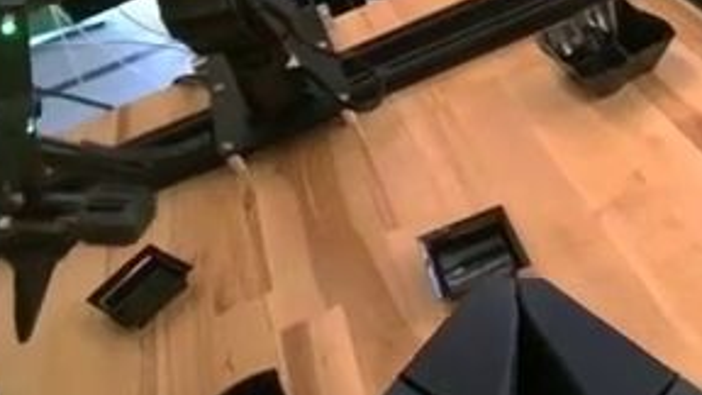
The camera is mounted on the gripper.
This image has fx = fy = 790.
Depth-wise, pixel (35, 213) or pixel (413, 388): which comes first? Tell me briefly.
Pixel (413, 388).
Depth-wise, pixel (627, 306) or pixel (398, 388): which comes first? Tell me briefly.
Pixel (398, 388).
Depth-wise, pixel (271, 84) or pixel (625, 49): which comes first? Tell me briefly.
Pixel (625, 49).
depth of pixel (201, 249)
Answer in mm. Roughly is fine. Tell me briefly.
Roughly 637 mm.
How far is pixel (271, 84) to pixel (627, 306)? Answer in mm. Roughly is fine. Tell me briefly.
Looks like 373 mm.
